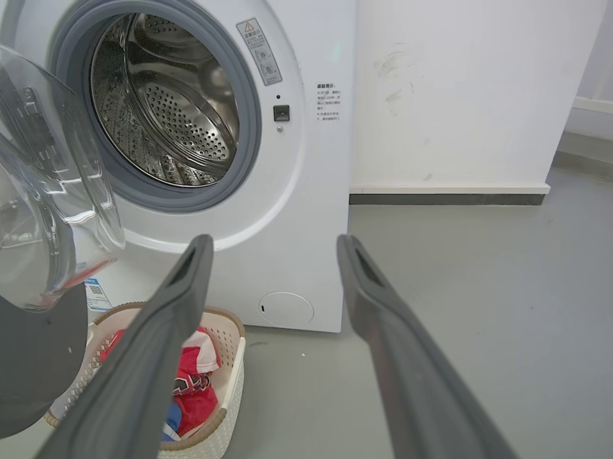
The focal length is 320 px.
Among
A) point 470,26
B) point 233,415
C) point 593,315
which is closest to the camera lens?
point 233,415

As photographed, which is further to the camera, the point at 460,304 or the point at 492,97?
the point at 492,97

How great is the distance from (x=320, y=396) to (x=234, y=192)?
40.9cm

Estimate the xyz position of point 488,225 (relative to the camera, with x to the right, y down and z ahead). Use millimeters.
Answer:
(557, -11, 1040)

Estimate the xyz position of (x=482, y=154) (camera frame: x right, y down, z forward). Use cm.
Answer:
(54.2, -23.4, 104.2)

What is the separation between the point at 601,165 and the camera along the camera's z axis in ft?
4.260

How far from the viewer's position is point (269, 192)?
512 millimetres

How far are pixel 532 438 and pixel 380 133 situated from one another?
0.811 metres

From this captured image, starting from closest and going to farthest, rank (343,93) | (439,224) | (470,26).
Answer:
1. (343,93)
2. (470,26)
3. (439,224)

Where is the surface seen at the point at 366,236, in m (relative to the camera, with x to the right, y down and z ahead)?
(0.183, 0.021, 1.023)

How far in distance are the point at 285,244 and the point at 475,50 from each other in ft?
2.555

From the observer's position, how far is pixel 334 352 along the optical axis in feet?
2.209

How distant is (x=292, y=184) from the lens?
0.486 meters

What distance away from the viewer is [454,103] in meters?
0.960

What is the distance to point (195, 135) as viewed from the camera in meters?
0.851

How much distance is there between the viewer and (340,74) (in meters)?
0.393

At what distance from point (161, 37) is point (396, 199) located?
0.863m

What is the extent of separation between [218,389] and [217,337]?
0.097m

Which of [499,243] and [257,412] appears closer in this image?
[257,412]

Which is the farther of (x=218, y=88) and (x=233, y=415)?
(x=218, y=88)

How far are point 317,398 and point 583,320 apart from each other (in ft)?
2.000

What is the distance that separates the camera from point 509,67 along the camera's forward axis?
2.971ft

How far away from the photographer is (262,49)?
39.8 centimetres
